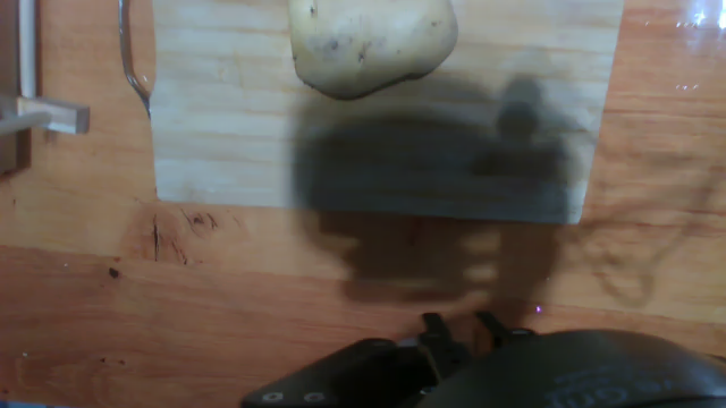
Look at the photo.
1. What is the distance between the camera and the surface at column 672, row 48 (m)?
0.382 metres.
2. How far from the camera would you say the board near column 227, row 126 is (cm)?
38.3 centimetres.
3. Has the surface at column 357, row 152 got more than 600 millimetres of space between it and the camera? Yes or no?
No.
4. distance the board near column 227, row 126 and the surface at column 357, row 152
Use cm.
9.9 centimetres.
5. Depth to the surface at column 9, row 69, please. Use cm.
36.6 centimetres.
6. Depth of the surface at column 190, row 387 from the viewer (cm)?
48.1 centimetres.
